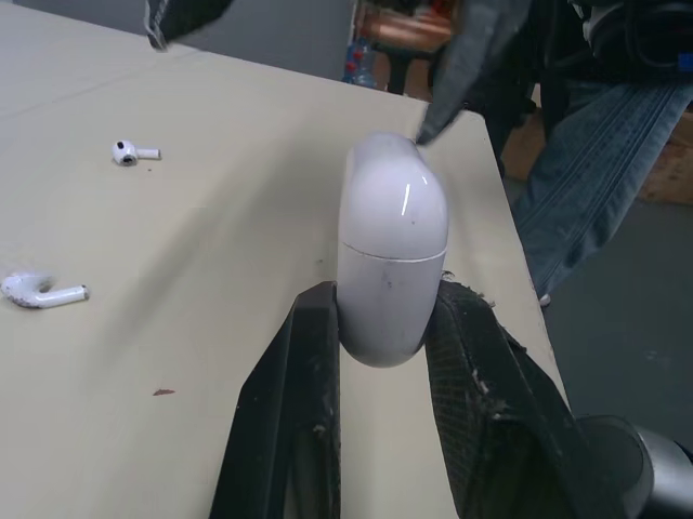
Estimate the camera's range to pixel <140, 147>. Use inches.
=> 12.3
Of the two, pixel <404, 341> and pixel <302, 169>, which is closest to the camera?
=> pixel <404, 341>
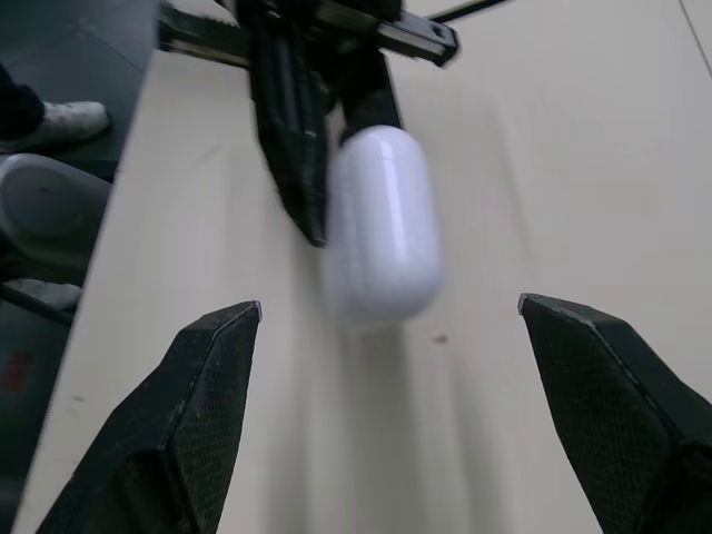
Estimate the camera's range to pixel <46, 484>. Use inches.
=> 6.5
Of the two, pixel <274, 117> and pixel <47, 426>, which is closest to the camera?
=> pixel <274, 117>
